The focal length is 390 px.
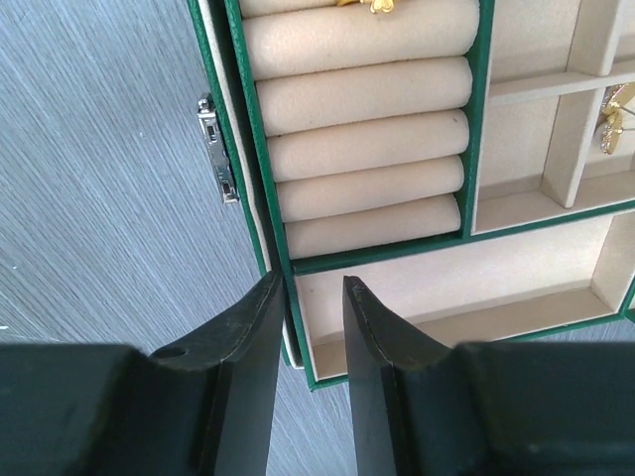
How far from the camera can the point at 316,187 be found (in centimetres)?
12.8

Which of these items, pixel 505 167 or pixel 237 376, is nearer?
pixel 237 376

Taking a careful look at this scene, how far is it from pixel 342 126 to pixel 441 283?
88 mm

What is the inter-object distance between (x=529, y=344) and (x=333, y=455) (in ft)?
1.373

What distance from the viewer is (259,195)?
0.431 feet

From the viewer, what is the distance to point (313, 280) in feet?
0.517

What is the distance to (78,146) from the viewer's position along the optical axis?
173 millimetres

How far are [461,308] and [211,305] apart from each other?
0.486 feet

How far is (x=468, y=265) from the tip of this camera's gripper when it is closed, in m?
0.070

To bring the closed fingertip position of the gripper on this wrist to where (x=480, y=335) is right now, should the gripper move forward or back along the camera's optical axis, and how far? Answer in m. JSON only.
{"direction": "forward", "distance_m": 0.030}

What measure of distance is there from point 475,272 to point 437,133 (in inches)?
3.04

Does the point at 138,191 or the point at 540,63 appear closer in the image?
the point at 540,63

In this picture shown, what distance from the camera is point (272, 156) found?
12.0 cm

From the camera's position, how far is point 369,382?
0.072 m

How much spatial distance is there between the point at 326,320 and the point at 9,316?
197 millimetres

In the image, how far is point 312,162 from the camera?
0.121 m

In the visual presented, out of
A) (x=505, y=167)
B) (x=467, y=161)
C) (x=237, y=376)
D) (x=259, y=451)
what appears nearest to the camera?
(x=237, y=376)

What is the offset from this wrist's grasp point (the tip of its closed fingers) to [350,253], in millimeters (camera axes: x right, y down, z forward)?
(14, -12, -9)

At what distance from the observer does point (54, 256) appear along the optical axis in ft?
0.681

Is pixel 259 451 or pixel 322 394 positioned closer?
pixel 259 451

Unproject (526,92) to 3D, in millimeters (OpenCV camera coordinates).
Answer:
(66, -46, 123)

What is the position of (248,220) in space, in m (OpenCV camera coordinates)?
(-0.025, -0.006, 0.138)

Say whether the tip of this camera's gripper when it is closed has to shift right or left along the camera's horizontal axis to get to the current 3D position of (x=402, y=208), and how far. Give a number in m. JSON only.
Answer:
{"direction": "right", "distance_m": 0.032}

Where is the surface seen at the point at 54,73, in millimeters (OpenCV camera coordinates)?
(-107, -66, 155)

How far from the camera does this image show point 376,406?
0.211ft

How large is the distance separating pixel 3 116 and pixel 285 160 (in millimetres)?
132

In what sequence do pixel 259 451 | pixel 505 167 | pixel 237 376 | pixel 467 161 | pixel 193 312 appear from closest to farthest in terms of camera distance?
pixel 237 376 < pixel 259 451 < pixel 467 161 < pixel 505 167 < pixel 193 312
